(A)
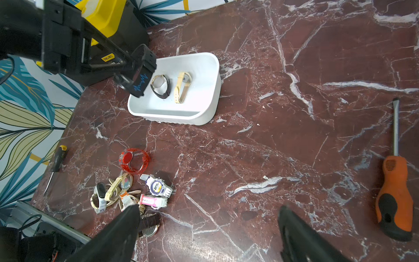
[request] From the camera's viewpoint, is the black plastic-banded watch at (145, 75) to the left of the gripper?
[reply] yes
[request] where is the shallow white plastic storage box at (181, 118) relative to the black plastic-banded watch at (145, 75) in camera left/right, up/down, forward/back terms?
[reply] 42 millimeters right, 58 millimeters down and 83 millimeters forward
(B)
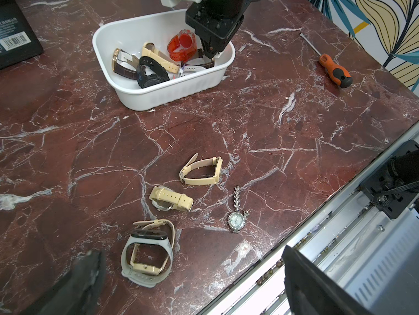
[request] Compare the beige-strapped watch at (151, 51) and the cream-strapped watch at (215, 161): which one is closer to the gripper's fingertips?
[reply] the cream-strapped watch
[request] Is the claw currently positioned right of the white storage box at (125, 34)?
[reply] yes
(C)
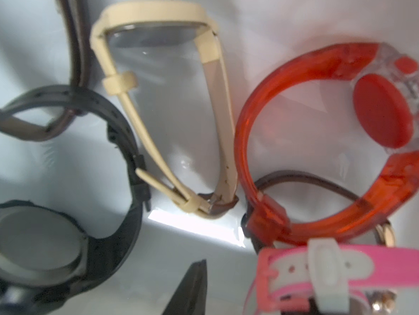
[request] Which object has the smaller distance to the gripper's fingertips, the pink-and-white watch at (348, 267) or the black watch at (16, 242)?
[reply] the pink-and-white watch
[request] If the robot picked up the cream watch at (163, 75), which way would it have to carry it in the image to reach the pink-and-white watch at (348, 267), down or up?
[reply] down
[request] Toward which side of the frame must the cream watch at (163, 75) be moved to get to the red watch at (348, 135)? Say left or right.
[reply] right
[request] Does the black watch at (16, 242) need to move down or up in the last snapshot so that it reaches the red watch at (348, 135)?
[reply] up
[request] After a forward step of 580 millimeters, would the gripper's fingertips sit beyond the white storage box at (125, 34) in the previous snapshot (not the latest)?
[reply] yes
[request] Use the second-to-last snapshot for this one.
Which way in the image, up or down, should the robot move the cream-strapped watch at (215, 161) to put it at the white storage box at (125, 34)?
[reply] up
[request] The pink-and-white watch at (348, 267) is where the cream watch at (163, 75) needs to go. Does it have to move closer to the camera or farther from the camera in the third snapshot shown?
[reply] closer
